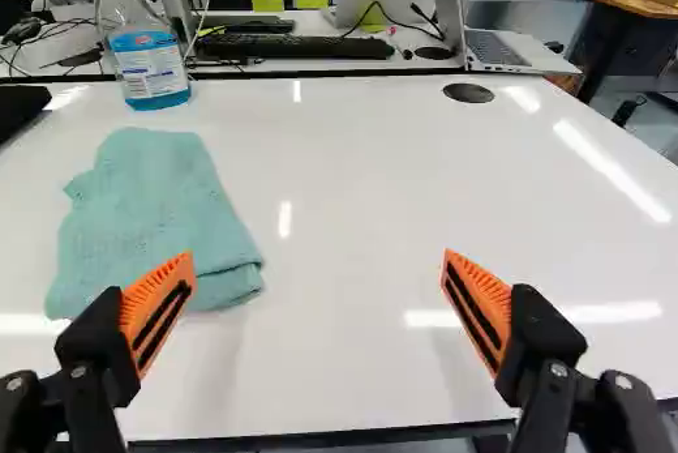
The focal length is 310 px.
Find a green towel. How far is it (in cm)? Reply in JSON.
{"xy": [146, 213], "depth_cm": 30.2}
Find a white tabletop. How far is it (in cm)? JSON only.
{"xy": [433, 193], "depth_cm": 35.8}
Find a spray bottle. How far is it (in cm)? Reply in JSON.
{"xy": [140, 16], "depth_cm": 40.9}
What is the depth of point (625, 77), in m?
2.367
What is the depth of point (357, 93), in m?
0.586
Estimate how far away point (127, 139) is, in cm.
39.7
